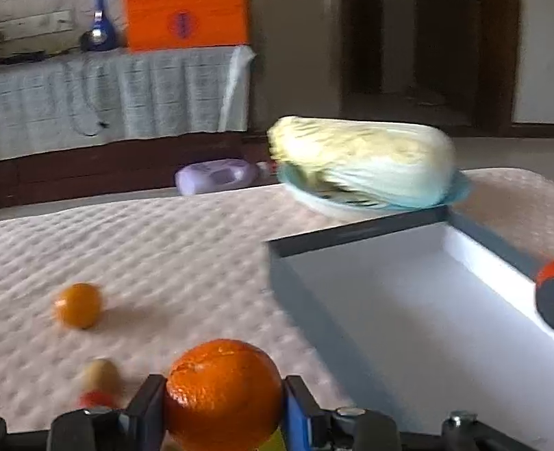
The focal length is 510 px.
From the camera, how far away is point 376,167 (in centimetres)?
49.7

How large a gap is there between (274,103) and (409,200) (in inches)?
69.81

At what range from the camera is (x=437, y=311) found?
361mm

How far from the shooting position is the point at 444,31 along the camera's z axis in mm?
3082

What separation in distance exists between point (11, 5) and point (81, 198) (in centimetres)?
90.3

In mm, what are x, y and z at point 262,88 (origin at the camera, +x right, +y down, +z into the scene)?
(-54, -589, 2145)

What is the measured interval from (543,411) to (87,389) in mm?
274

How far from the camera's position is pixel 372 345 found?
12.79 inches

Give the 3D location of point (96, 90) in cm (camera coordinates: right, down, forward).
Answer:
(-60.0, -46.6, 161.9)

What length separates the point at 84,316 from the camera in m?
0.338

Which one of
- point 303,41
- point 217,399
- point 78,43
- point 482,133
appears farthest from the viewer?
point 482,133

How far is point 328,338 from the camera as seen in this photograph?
0.293 m

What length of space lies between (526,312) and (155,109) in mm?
1553

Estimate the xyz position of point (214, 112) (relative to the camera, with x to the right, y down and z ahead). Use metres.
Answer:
(-0.213, -0.400, 1.762)

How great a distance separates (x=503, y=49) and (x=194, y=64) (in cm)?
171.8

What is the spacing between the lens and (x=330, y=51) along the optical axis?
2.157 meters

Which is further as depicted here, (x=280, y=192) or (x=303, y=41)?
(x=303, y=41)

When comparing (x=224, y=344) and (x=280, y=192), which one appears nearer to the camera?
(x=224, y=344)

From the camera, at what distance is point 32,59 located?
5.731ft

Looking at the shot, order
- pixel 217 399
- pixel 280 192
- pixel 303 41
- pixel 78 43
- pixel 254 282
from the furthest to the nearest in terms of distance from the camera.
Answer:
pixel 303 41, pixel 78 43, pixel 280 192, pixel 254 282, pixel 217 399

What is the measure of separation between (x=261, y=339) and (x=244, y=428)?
0.206 meters

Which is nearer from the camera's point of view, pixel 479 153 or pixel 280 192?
pixel 280 192

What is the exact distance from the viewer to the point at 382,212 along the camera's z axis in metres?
0.449
